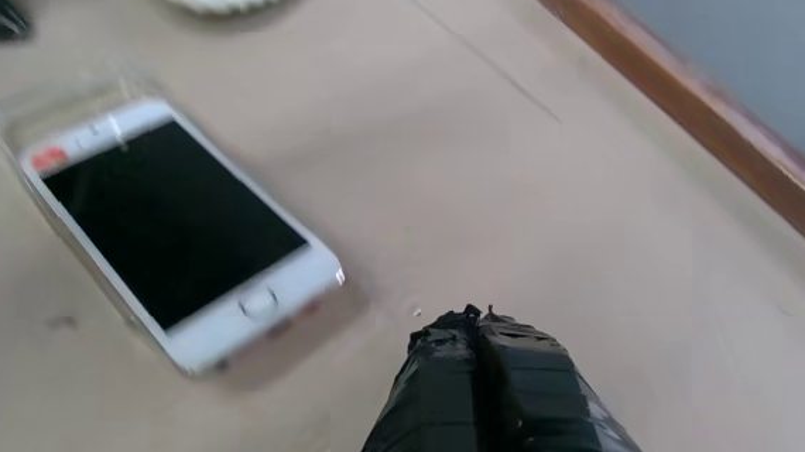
Exceeds 0.09 m in width: the white smartphone? True or false?
False
For this image, determine the depth of the white smartphone.
0.164 m
Give an estimate of the distance between the white smartphone near <237, 286> and the home button near <259, 304>.
0.009 m
